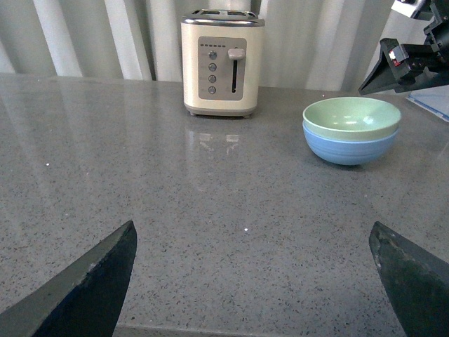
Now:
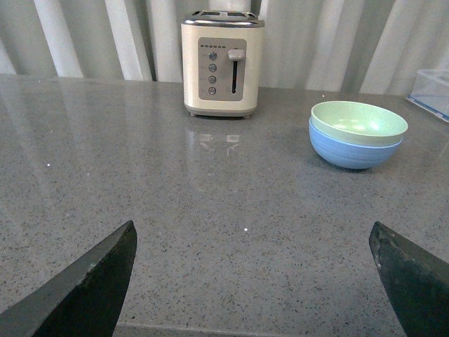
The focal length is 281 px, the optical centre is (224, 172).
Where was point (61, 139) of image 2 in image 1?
[60, 138]
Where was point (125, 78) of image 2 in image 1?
[125, 78]
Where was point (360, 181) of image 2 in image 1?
[360, 181]
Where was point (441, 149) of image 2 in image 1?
[441, 148]
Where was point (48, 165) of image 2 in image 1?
[47, 164]
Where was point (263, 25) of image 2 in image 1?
[263, 24]
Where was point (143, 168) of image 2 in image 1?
[143, 167]
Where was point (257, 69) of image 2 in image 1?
[257, 69]
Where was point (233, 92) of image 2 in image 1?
[233, 91]
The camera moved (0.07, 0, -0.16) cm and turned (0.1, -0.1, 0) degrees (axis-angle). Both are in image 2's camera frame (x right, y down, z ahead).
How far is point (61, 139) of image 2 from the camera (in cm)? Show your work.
Same point in image 1: (60, 138)
Lens distortion: small
Corrected for the turn = (60, 138) rotated by (-0.1, 0.1, 0) degrees = (61, 139)
Shift in x = 61 - 61 = 0 px, too small to triangulate
Estimated depth ~ 47.4 cm
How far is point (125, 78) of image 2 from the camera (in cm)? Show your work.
Same point in image 1: (125, 78)
Lens distortion: small
Corrected for the turn = (125, 78) rotated by (-0.1, 0.1, 0) degrees = (126, 79)
Shift in x = 126 - 125 = 1 px, too small to triangulate
Estimated depth ~ 81.3 cm
